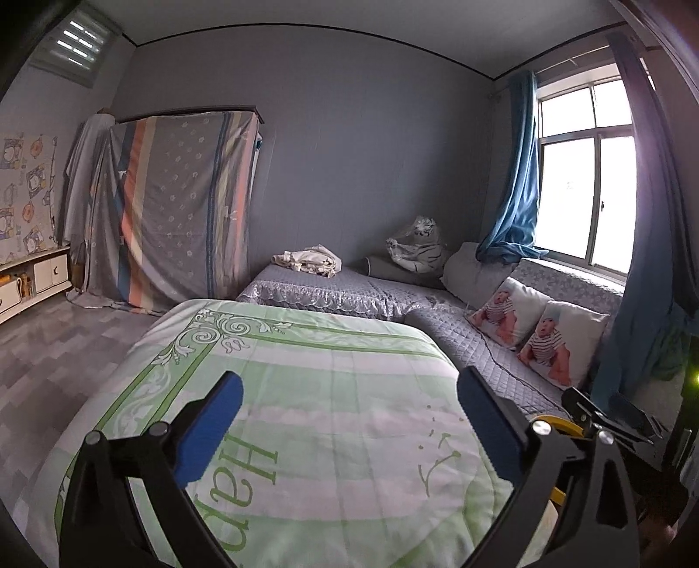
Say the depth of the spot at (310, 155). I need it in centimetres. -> 212.2
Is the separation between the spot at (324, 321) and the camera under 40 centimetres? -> No
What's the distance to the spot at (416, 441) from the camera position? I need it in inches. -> 14.0
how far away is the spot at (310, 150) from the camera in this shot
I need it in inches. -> 82.9
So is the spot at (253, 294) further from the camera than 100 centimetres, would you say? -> Yes
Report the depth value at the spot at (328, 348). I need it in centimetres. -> 61.0
